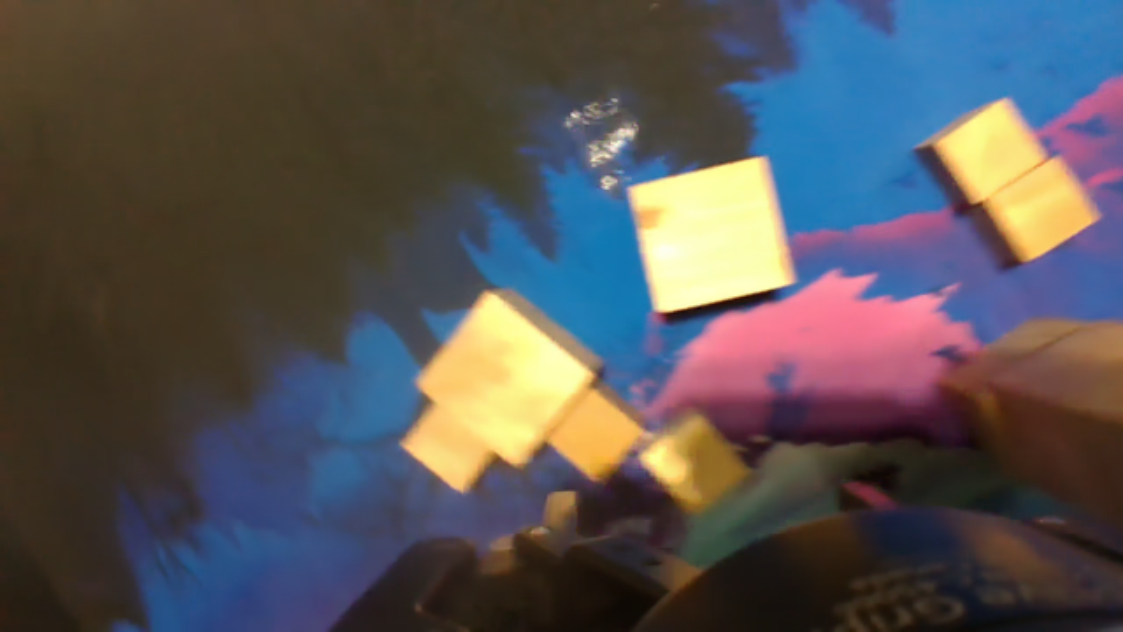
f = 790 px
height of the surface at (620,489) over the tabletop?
0.0 cm.
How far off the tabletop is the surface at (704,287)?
4.8 cm.
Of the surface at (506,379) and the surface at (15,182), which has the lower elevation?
The surface at (15,182).
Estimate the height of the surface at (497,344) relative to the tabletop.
4.8 cm.
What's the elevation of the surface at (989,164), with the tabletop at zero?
2.9 cm.
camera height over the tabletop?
34.8 cm.
